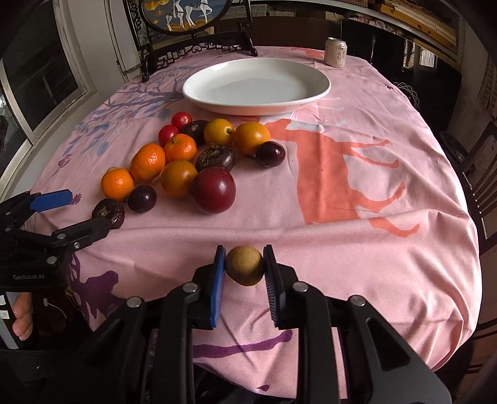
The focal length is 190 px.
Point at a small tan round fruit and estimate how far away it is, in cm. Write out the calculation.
Location: (244, 264)
Edges: (244, 245), (244, 286)
Size in pixels = 286 - 245 = 41 px
Physical size: about 2.5 cm
Depth = focal length * physical size / size in pixels = 190 * 2.5 / 41 = 11.6 cm
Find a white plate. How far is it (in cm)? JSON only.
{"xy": [198, 93], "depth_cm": 29.2}
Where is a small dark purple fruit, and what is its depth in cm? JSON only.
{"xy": [141, 199], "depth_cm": 15.8}
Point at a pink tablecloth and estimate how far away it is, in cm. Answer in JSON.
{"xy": [357, 248], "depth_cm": 13.1}
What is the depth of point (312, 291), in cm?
7.2
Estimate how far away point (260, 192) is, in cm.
17.8
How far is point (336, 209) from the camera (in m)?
0.16
